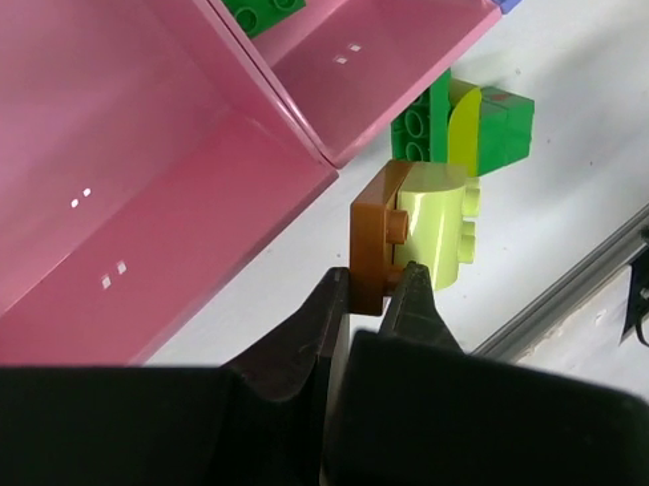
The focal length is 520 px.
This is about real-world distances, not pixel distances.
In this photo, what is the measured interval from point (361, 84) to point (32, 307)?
14.0cm

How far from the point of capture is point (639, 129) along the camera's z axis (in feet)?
1.22

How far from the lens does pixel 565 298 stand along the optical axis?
42.6cm

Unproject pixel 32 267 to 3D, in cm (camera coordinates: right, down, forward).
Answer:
(-10.6, 0.9, 19.8)

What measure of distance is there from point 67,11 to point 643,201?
0.44 m

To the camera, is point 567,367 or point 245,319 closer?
point 245,319

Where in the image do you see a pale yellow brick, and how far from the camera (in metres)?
[442, 226], 0.151 metres

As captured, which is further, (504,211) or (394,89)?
(504,211)

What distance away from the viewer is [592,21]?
29.2 centimetres

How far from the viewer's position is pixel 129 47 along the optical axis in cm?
17.9

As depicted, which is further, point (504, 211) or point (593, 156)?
point (593, 156)

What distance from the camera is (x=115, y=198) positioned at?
7.91 inches

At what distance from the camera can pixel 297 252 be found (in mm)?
261

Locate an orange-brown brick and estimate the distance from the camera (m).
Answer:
[371, 247], 0.136 m

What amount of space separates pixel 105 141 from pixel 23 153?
0.03m

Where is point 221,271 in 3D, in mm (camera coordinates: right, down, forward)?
(-29, 8, 153)

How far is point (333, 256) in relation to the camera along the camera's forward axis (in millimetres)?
274

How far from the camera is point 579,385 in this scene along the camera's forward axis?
0.106 feet
